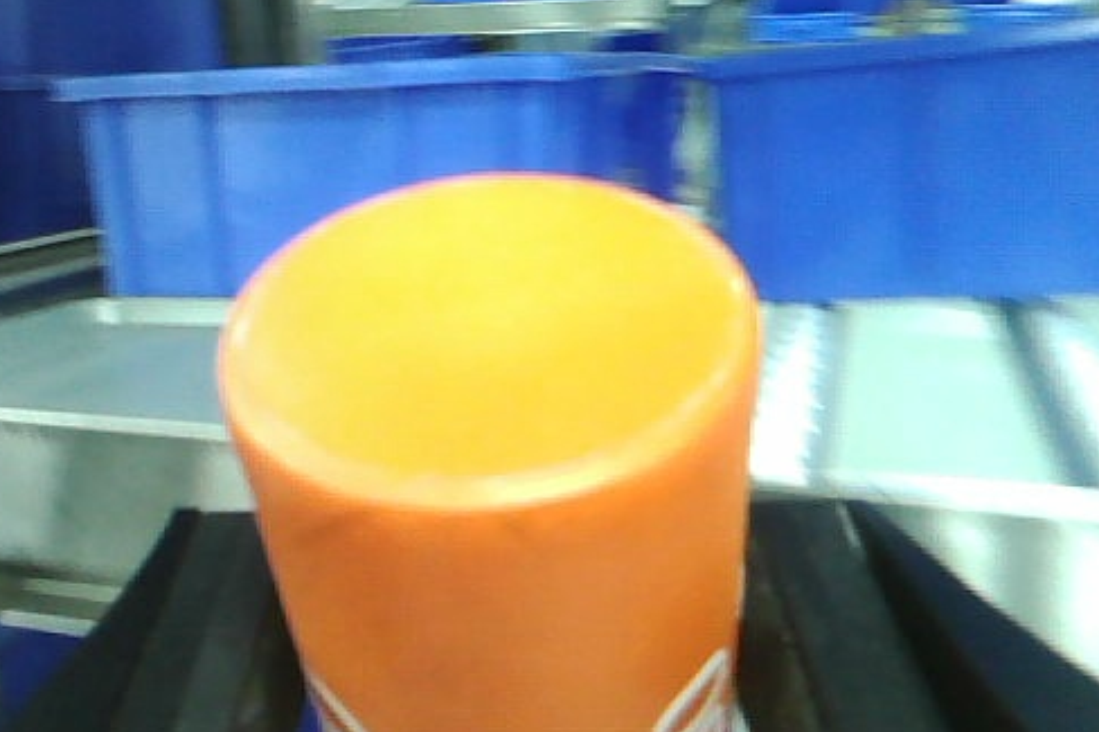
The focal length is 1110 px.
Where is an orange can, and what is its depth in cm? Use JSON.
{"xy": [496, 519], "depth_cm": 7.4}
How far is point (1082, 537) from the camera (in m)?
0.361
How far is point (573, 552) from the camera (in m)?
0.076
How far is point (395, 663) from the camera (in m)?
0.084
